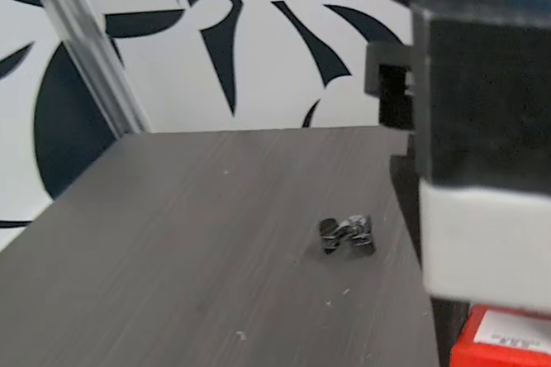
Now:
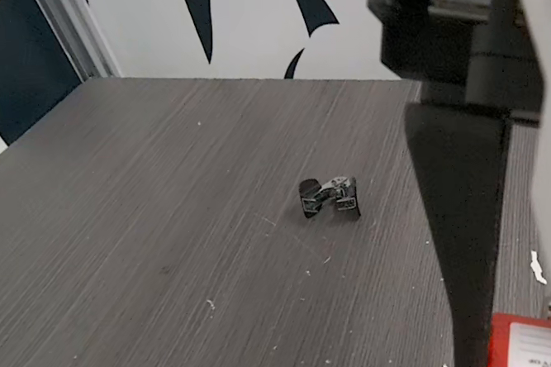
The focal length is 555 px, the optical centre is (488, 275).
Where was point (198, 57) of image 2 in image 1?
[223, 111]
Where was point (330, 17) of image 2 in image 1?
[343, 70]
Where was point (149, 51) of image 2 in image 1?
[178, 108]
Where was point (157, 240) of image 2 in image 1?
[190, 279]
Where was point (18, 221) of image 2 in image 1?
[65, 267]
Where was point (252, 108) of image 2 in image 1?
[273, 156]
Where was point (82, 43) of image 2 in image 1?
[118, 104]
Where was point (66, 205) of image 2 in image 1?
[107, 251]
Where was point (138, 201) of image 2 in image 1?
[172, 245]
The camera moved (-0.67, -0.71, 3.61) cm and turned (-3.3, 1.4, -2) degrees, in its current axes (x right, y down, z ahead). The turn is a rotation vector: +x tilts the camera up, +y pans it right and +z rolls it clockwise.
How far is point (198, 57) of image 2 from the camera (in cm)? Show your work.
In image 1: (223, 111)
Lens distortion: small, but non-square pixels can throw off triangulation
Depth by eye ~ 71.9 cm
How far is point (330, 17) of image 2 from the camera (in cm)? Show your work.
In image 1: (343, 70)
Lens distortion: small, but non-square pixels can throw off triangulation
Depth by eye ~ 67.3 cm
